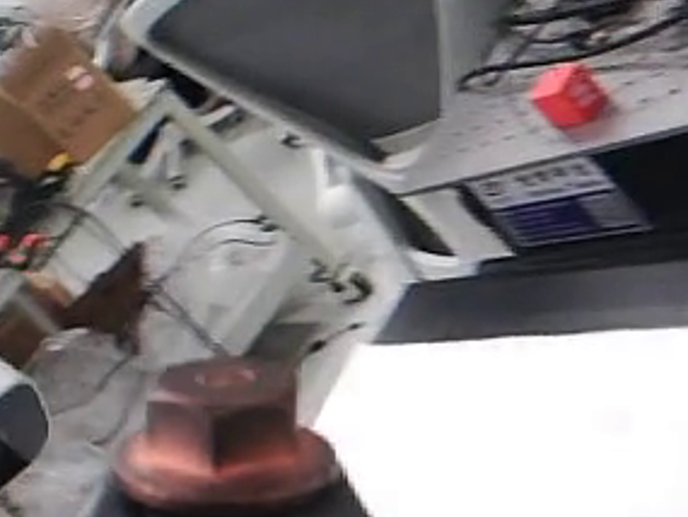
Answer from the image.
Depth reading at the surface at (401, 394)?
65.3cm
distance from camera to the surface at (503, 242)?
70.7cm
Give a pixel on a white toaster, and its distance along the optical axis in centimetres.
Can't see any white toaster
Give the pixel coordinates of the copper bolt.
(218, 436)
